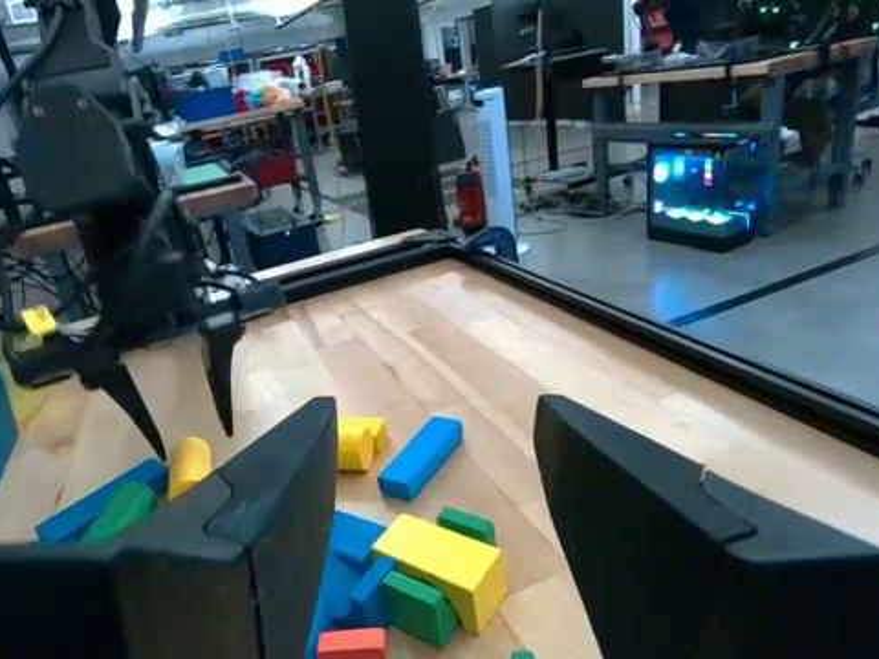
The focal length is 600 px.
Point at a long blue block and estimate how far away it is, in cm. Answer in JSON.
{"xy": [61, 529], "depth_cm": 39.0}
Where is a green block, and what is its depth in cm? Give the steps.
Location: (464, 522)
Opposite edges: (438, 515), (496, 534)
Size in the image = √((496 − 438)² + (534 − 515)²) = 61 px
True size ≈ 3.1 cm
Distance = focal length × true size / size in the image = 600 × 3.1 / 61 = 30.5 cm
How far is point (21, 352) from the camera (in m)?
0.360
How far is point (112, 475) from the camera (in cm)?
46.7
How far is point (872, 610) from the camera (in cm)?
4.1
